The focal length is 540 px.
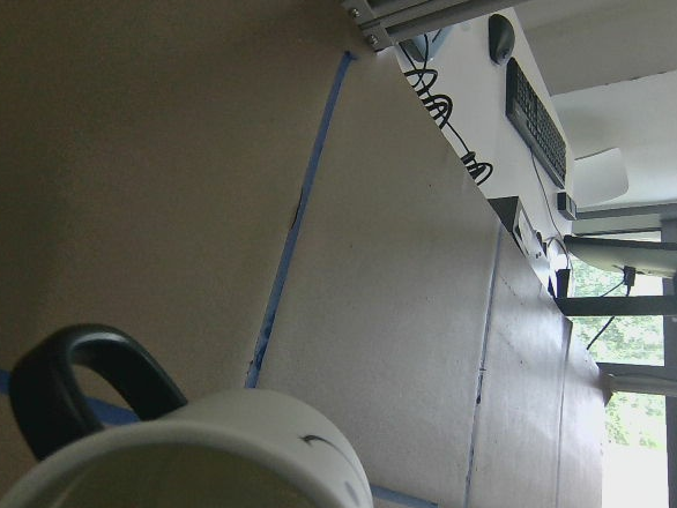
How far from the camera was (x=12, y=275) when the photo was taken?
246 mm

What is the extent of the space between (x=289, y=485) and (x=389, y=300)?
0.387 m

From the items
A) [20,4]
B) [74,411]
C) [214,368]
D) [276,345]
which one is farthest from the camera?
[276,345]

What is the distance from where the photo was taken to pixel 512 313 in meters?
0.778

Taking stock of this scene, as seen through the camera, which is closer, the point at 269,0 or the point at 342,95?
the point at 269,0

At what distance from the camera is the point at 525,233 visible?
96.0 centimetres

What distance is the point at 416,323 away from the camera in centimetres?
54.8

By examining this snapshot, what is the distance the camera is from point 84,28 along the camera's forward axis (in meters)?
0.280

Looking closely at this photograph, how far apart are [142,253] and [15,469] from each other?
0.121 metres

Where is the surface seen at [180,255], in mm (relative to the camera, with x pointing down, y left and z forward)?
(1, 95, 321)

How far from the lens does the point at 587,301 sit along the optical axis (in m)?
1.066

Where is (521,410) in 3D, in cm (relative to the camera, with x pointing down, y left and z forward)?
(23.0, -26.9, 78.8)

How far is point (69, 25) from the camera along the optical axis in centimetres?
27.3

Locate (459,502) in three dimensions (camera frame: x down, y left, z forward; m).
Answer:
(0.283, -0.137, 0.606)

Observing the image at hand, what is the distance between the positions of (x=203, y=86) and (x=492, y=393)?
54.4 cm

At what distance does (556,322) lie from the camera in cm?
95.6

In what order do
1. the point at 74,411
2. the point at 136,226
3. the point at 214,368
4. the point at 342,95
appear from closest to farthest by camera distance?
the point at 74,411 < the point at 136,226 < the point at 214,368 < the point at 342,95

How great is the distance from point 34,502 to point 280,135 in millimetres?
319

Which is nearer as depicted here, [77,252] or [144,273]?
[77,252]

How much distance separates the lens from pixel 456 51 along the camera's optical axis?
3.006 feet

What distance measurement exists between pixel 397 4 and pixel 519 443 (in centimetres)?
62.1

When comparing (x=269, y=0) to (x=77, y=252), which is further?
(x=269, y=0)

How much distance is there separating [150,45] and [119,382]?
220 mm
